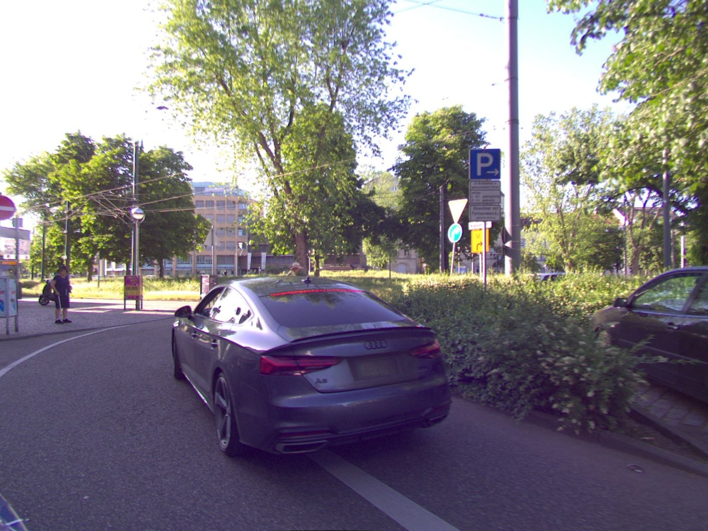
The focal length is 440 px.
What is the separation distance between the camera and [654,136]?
771 cm

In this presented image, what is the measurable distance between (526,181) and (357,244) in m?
31.0

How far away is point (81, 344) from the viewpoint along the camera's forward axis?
8.69 metres

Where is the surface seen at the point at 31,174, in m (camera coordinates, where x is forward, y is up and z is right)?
(45.51, 9.53, -34.62)

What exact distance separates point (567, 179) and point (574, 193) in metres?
26.1

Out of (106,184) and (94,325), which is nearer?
(94,325)

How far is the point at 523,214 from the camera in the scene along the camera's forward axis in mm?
59296

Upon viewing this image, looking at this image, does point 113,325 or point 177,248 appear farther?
point 177,248

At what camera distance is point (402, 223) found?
39128 mm

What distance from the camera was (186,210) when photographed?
4947cm

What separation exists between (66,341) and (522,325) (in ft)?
29.1

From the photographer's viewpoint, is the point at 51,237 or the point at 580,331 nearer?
the point at 580,331

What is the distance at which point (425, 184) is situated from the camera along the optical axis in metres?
36.1

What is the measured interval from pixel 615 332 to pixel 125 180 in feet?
126

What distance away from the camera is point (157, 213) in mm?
35974

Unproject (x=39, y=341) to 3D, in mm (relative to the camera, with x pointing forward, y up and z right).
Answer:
(9056, -1578, -6717)

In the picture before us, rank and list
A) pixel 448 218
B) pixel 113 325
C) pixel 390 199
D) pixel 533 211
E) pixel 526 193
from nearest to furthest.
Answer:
pixel 113 325
pixel 448 218
pixel 526 193
pixel 533 211
pixel 390 199

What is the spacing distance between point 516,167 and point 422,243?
105 ft

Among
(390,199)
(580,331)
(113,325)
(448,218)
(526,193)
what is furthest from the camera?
(390,199)

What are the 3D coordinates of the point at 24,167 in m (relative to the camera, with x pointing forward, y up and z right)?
(47.85, 10.82, -37.28)

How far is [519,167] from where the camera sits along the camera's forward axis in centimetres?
6061

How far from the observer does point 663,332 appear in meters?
3.40

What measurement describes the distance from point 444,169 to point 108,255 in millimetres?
30492
